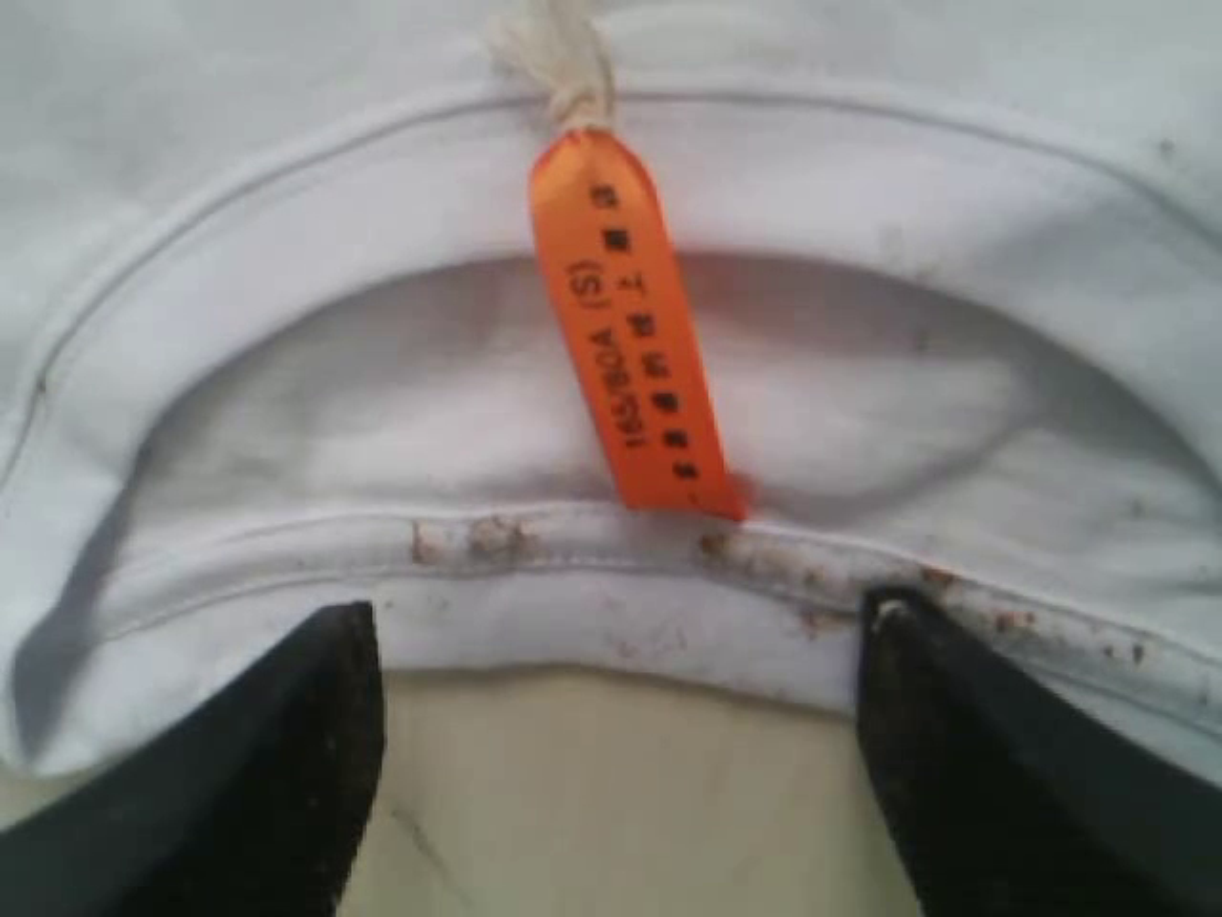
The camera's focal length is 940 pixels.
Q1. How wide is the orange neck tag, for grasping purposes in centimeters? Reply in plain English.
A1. I'd put it at 1.4 cm.

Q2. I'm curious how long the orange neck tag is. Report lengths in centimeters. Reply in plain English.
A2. 4.7 cm.

